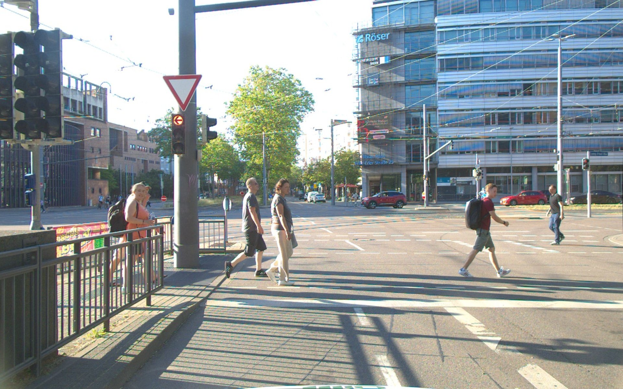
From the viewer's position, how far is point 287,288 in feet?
28.9

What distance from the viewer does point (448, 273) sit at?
401 inches

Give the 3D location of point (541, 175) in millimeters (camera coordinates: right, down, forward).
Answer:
(27606, -1883, 64437)

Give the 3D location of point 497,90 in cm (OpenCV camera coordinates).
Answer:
(2188, -1158, 6330)

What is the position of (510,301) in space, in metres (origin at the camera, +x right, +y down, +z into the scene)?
(2.82, 1.53, 7.62)

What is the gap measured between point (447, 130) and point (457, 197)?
8207mm

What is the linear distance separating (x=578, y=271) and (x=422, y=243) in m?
6.10

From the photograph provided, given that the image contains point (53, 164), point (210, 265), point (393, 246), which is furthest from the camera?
point (53, 164)

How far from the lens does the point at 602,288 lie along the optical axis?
28.8 ft

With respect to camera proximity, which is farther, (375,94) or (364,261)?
(375,94)

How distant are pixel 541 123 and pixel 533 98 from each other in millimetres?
3060

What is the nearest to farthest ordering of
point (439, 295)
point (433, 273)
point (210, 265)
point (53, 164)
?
point (439, 295) < point (433, 273) < point (210, 265) < point (53, 164)

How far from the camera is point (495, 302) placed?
7.52 meters

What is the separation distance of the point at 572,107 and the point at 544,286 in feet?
201

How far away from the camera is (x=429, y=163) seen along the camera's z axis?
66.1 metres

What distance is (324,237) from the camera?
739 inches

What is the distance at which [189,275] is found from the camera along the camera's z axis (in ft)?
32.9

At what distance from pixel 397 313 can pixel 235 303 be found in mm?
2310

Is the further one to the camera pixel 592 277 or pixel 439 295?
pixel 592 277

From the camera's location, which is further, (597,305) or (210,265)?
(210,265)

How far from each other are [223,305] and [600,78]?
67.4 metres

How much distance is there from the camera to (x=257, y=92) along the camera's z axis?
7772 centimetres

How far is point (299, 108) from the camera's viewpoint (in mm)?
77180
